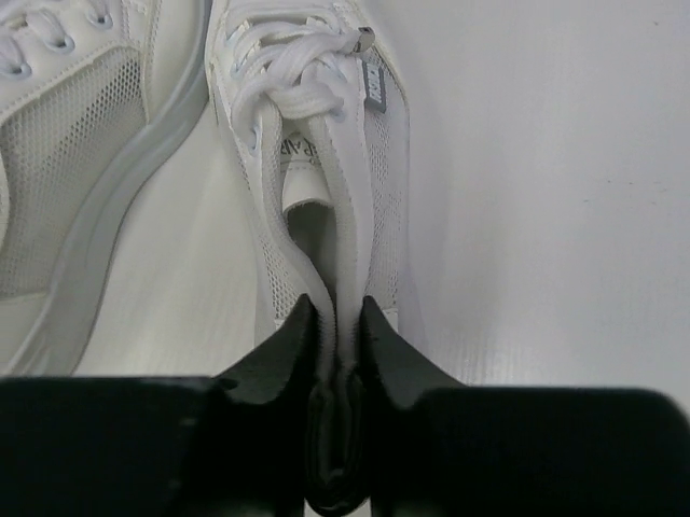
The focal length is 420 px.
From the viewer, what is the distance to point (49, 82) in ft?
0.471

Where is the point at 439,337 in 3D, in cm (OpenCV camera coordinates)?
(4.0, 3.5, 18.4)

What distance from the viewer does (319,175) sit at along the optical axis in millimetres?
142

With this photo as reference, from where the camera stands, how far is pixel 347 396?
11.9cm

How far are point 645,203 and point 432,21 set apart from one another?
140 millimetres

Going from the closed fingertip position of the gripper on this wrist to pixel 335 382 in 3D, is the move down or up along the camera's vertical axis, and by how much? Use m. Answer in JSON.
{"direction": "down", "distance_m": 0.019}

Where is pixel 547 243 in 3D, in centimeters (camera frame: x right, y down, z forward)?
(9.2, -0.6, 19.2)

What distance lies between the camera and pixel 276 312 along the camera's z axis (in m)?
0.141

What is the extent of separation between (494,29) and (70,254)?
0.229 metres

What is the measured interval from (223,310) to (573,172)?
0.577 ft

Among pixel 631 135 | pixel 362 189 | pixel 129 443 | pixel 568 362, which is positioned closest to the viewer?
pixel 129 443

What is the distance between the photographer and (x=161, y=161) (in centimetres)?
20.8

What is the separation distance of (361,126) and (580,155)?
121 mm

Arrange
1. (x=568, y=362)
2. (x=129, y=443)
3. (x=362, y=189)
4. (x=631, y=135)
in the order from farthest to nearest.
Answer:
(x=631, y=135)
(x=568, y=362)
(x=362, y=189)
(x=129, y=443)

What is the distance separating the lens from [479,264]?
0.191 meters

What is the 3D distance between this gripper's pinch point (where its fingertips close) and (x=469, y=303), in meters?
0.069

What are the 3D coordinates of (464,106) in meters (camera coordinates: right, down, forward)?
(0.059, -0.076, 0.210)

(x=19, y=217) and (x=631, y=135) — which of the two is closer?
(x=19, y=217)

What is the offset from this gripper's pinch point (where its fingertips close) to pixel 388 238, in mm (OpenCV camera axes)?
(18, -25, 5)

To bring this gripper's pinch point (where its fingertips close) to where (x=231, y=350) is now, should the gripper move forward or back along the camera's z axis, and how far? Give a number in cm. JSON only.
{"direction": "forward", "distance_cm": 3.8}

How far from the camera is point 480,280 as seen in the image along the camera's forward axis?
18.9 centimetres

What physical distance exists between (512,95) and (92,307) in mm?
226

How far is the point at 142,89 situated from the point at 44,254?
0.250 feet

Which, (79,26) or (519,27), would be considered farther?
(519,27)

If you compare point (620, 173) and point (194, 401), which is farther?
point (620, 173)

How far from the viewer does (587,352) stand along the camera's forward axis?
0.180m

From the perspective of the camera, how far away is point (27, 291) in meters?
0.151
